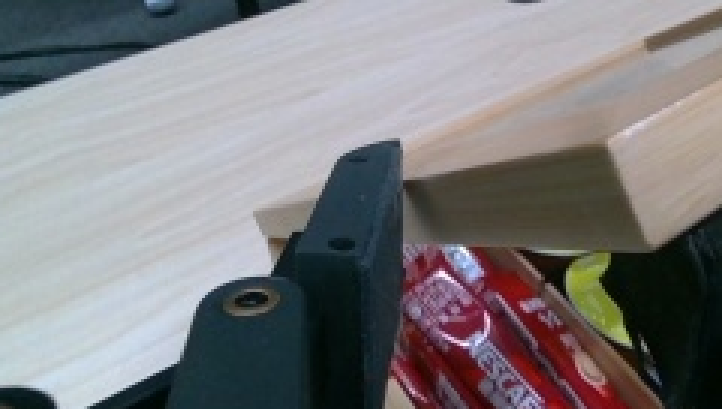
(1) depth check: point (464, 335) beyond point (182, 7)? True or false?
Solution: False
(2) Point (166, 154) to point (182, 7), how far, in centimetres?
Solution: 147.1 centimetres
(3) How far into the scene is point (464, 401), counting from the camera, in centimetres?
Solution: 22.2 centimetres
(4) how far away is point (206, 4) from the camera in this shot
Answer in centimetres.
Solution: 177.0 centimetres
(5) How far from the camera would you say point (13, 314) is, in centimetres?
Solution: 35.4 centimetres
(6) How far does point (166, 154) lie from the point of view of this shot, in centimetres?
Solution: 42.5 centimetres
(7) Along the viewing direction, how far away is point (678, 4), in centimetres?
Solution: 50.3 centimetres
